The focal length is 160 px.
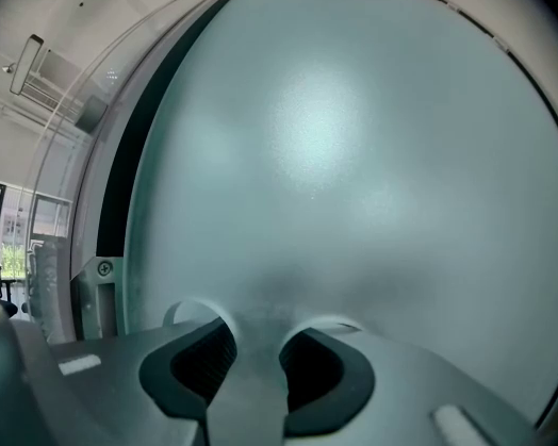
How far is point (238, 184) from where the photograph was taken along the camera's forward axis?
0.346 ft

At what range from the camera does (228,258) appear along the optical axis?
0.100 metres

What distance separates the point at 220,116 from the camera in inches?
4.40

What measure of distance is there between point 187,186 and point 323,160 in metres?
0.097

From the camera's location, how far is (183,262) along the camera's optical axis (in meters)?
0.100

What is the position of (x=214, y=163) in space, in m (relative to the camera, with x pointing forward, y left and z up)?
(0.107, 0.045, 0.044)

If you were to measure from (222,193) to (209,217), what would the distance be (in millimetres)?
19

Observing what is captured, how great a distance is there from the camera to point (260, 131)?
4.27 inches

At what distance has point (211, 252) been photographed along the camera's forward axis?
101mm

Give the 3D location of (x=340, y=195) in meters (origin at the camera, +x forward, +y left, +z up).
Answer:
(0.103, -0.040, 0.018)

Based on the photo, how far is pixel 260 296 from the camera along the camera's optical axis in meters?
0.097

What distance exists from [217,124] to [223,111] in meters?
0.013

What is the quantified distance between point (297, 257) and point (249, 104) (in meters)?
0.121

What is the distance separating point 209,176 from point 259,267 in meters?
0.073

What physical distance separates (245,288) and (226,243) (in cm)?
3.3

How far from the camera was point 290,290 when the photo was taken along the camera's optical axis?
9.7 cm

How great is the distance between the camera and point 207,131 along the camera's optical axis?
0.110 metres

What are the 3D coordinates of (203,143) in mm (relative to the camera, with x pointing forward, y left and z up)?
(109, 56, 62)
